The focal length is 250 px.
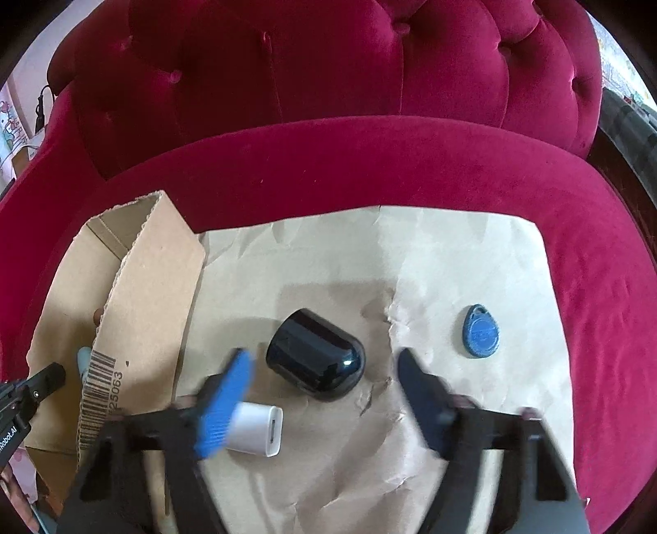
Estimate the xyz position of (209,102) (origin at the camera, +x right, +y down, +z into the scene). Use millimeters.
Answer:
(-181, -284, 286)

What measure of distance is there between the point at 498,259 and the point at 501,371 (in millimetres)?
77

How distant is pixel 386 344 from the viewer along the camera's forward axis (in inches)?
5.37

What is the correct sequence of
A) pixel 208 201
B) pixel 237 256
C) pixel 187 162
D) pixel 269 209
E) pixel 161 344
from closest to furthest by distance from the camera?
pixel 161 344 < pixel 237 256 < pixel 269 209 < pixel 208 201 < pixel 187 162

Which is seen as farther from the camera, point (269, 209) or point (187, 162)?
point (187, 162)

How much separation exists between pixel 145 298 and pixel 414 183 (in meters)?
0.217

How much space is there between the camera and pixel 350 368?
0.108m

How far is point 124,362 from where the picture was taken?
0.094 metres

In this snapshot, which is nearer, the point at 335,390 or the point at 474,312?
the point at 335,390

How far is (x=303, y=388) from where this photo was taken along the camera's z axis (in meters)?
0.112

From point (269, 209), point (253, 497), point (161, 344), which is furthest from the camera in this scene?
point (269, 209)

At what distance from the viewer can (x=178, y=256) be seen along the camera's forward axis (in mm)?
146

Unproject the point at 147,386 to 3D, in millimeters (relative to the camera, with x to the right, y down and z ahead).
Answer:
(-100, 57, 108)

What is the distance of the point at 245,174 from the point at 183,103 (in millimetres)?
236

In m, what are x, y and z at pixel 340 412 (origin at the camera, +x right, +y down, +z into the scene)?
(0.008, 0.068, 0.123)

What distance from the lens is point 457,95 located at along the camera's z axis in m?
0.254

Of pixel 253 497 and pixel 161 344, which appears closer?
pixel 253 497

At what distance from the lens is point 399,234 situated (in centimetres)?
15.5

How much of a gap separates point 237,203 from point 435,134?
24.1 centimetres

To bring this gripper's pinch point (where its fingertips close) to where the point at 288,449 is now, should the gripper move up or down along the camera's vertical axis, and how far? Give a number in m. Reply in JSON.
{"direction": "down", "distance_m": 0.052}

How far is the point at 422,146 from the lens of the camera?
229 millimetres

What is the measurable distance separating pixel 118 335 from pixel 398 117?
0.369 m

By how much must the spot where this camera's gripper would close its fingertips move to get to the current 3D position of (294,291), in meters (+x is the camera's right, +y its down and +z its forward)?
(-0.021, -0.033, 0.030)

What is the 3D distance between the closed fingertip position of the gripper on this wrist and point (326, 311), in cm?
3.0

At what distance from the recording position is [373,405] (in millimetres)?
123

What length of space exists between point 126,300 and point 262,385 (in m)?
0.089

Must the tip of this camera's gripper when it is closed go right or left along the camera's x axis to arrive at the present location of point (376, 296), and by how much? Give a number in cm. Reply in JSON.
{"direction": "right", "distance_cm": 2.9}
